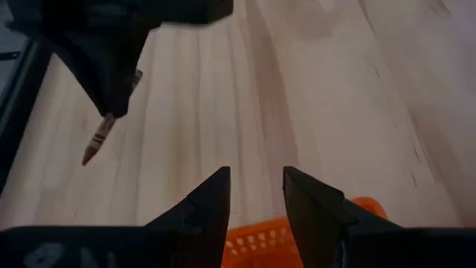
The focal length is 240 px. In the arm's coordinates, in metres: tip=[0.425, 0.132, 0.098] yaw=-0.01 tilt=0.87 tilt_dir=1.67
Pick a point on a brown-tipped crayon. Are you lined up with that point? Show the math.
Brown-tipped crayon: pixel (108, 122)
Spot straight below the gripper: (269, 219)
Error right in the image ≈ -0.119 m
Error up in the image ≈ 0.065 m
Image right, in the arm's axes = (cos(yaw), sin(yaw)) = (cos(-0.01), sin(-0.01)) = (1.000, -0.010)
Image up, in the arm's axes = (-sin(yaw), cos(yaw)) = (0.010, 1.000)
Move = error right · image right + error up · image up = -0.119 · (1.000, -0.010) + 0.065 · (0.010, 1.000) = (-0.118, 0.066) m
Goal = tip + move = (0.425, 0.132) + (-0.118, 0.066) = (0.307, 0.198) m
Length of the move = √((-0.118)² + 0.066²) = 0.135 m
Lined up (within 0.02 m)? 0.135 ≥ 0.02, so no
